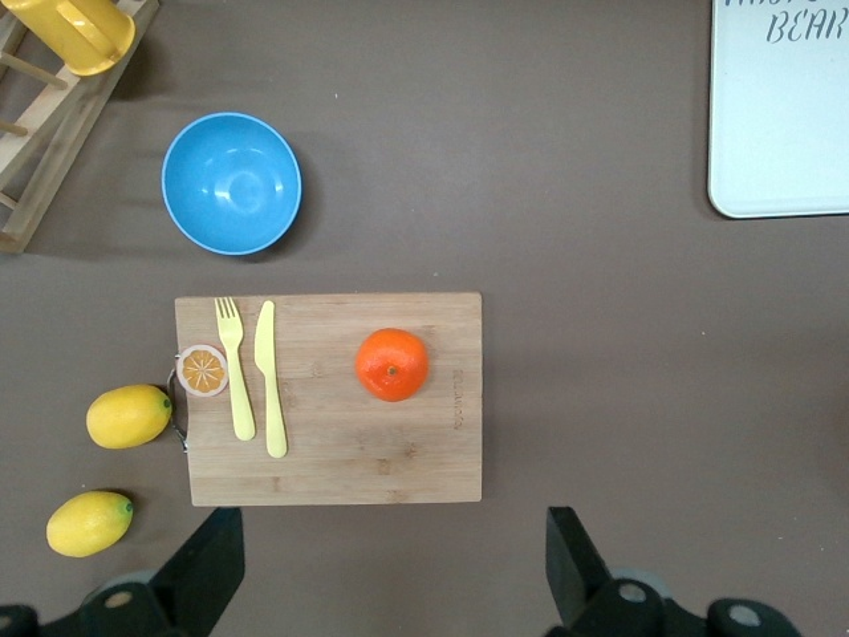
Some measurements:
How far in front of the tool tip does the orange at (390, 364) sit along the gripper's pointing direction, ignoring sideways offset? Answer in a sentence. I'd say 33.9 cm.
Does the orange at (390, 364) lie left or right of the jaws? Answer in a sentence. For the orange at (390, 364), it's left.
